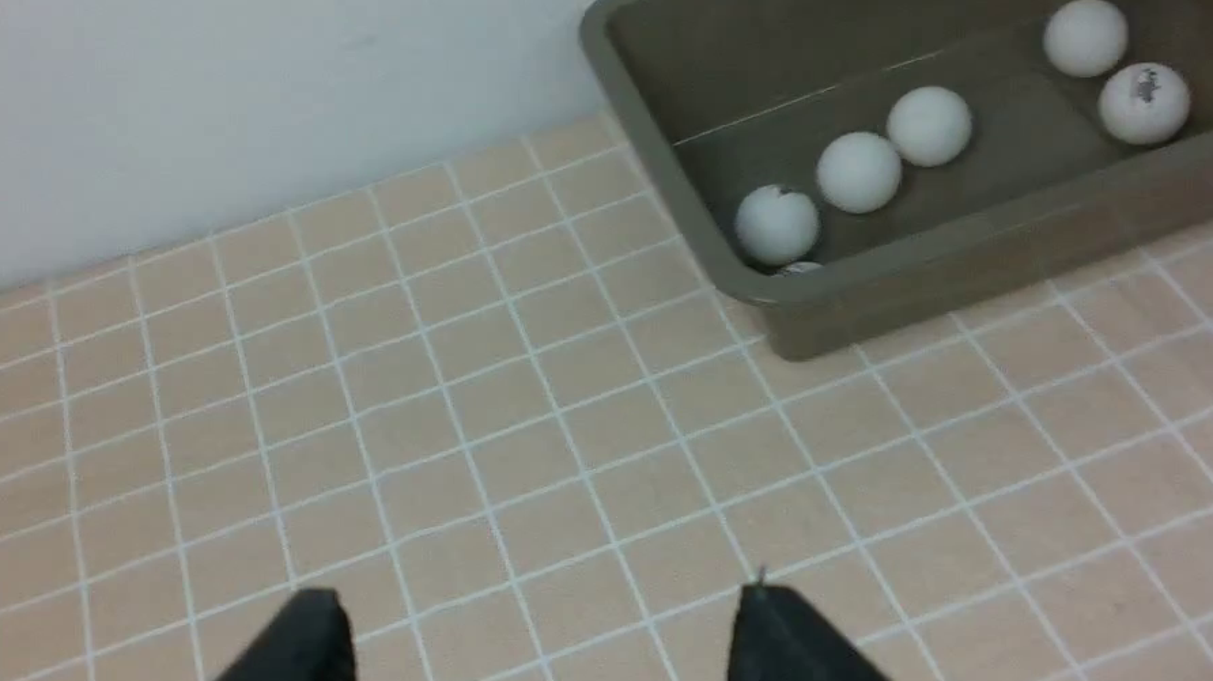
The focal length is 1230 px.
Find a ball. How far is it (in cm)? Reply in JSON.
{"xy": [928, 117], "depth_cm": 59.6}
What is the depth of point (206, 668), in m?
0.53
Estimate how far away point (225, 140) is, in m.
0.66
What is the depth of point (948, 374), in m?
0.55
